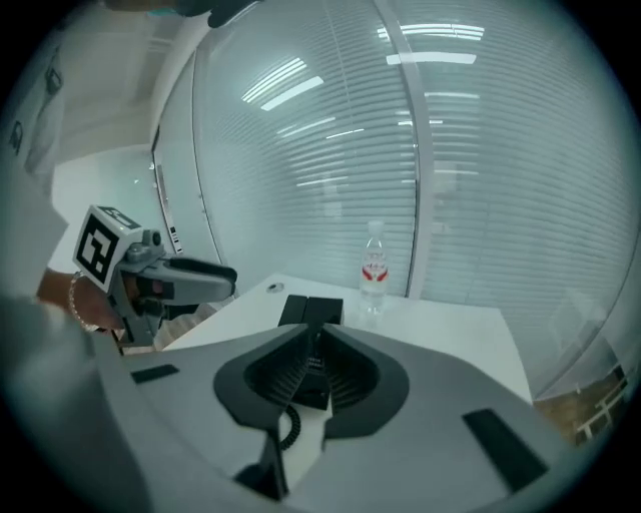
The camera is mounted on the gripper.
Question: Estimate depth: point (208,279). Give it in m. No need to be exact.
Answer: It's 0.14 m away.

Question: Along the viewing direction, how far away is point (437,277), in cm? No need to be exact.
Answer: About 35 cm.

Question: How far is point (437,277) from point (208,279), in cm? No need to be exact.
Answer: My estimate is 48 cm.

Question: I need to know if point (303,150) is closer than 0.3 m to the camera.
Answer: Nope.

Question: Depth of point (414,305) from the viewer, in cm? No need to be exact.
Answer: It's roughly 37 cm from the lens.

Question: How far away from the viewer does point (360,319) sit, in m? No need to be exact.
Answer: That's 0.37 m.

